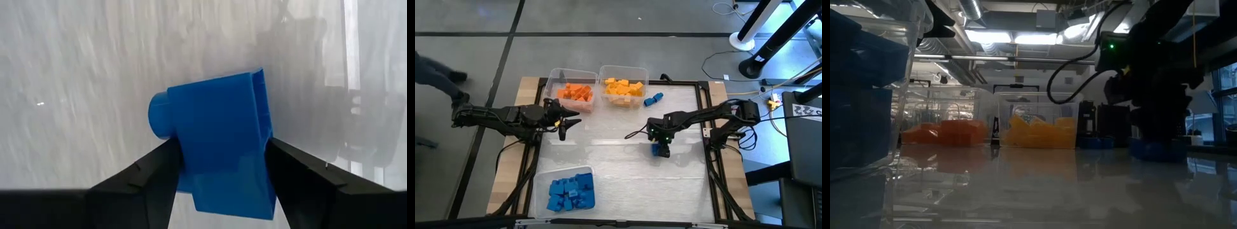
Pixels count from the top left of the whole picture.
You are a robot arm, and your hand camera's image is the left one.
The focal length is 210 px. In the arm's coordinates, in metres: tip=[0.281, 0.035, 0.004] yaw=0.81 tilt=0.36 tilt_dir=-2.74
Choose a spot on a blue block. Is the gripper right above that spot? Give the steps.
Blue block: at (218, 137)
Where the gripper would land: (222, 149)
Error right in the image ~ 0.004 m
Error up in the image ~ 0.015 m
Image right, in the arm's axes = (cos(yaw), sin(yaw)) = (cos(0.81), sin(0.81)) = (0.689, 0.724)
Image up, in the arm's axes = (-sin(yaw), cos(yaw)) = (-0.724, 0.689)
Move = error right * image right + error up * image up = 0.004 * (0.689, 0.724) + 0.015 * (-0.724, 0.689) = (-0.008, 0.013) m
Goal = tip + move = (0.281, 0.035) + (-0.008, 0.013) = (0.273, 0.048) m
Length of the move = sqrt((-0.008)**2 + 0.013**2) = 0.015 m
Lined up (within 0.02 m)? 0.015 < 0.02, so yes
